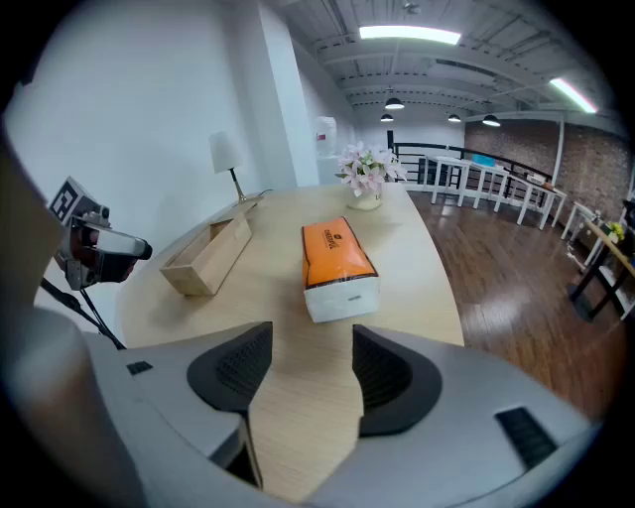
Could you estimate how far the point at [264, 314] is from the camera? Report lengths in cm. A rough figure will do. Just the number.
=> 22
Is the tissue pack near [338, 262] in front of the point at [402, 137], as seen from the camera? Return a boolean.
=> True
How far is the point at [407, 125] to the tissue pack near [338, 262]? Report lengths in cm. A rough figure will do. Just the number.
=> 563
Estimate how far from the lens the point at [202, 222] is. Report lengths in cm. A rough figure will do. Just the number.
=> 69
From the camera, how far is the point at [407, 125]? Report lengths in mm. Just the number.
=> 3287
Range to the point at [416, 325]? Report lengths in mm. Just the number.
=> 161
